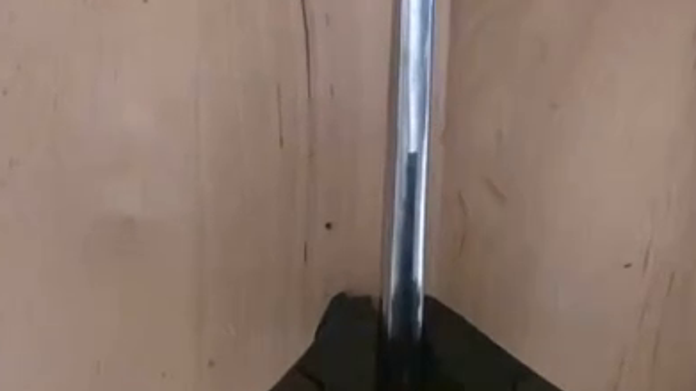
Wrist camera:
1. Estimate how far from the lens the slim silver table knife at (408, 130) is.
roughly 8.8 cm
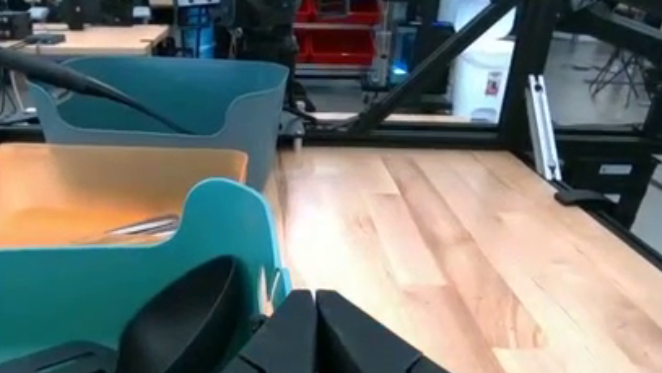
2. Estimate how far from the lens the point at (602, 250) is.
roughly 53.8 cm
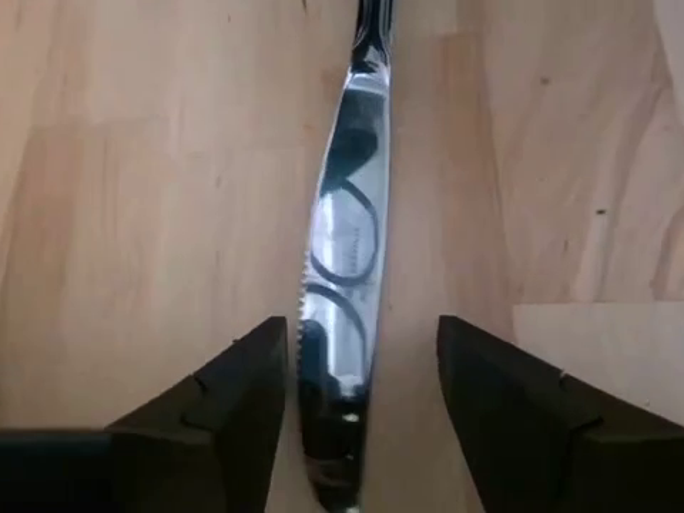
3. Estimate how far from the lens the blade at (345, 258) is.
roughly 11.3 cm
